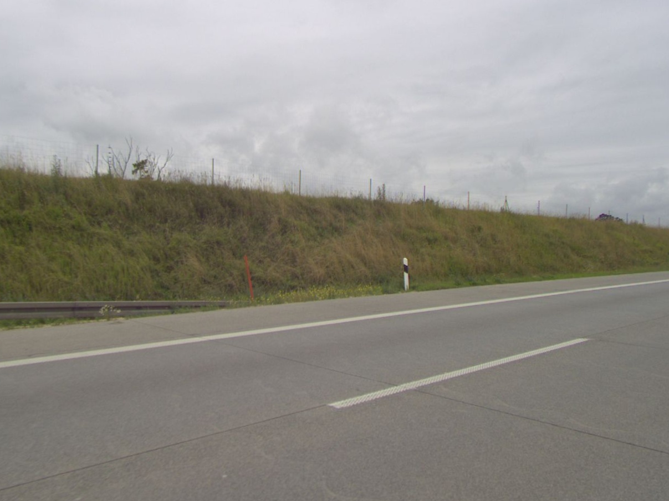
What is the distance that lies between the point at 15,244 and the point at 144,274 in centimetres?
356

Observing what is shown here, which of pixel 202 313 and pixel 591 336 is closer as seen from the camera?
pixel 591 336

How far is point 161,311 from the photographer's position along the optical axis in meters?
11.7

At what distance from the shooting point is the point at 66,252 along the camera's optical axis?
1460 centimetres

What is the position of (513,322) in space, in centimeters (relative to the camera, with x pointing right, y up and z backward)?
(337, -132, -1114)

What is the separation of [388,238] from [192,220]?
10.1 meters

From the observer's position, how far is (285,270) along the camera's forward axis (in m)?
19.3

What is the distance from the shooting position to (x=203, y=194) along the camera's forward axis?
20680 mm

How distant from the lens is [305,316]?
11347 millimetres

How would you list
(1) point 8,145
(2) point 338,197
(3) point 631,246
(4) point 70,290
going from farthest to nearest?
(3) point 631,246
(2) point 338,197
(1) point 8,145
(4) point 70,290

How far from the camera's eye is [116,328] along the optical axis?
9344 mm

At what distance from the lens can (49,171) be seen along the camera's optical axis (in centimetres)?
1736

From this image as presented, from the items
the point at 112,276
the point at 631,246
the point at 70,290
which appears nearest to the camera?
the point at 70,290

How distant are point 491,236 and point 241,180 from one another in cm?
1625

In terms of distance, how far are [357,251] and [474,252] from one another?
9.02 meters

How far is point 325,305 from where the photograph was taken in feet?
44.0

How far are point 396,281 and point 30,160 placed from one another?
12.8 metres

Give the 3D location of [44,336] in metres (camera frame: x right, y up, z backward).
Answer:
(-4.63, -1.34, -8.27)

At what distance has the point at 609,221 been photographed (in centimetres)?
5334

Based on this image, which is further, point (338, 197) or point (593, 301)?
point (338, 197)

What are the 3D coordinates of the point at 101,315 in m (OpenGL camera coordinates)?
(-4.67, -1.27, -10.53)

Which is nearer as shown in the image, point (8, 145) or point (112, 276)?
point (112, 276)

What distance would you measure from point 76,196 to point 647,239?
170 ft
